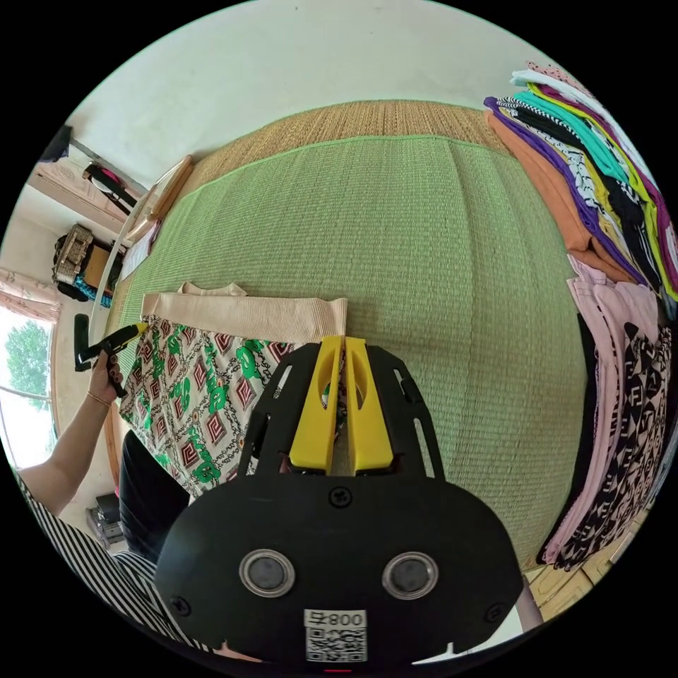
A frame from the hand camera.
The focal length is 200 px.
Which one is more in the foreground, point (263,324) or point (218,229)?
Point (263,324).
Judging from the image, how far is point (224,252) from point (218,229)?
8.4 cm.
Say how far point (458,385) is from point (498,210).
25.5 cm.
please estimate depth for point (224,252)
31.0 cm.
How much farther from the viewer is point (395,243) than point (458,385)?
4.3 cm.
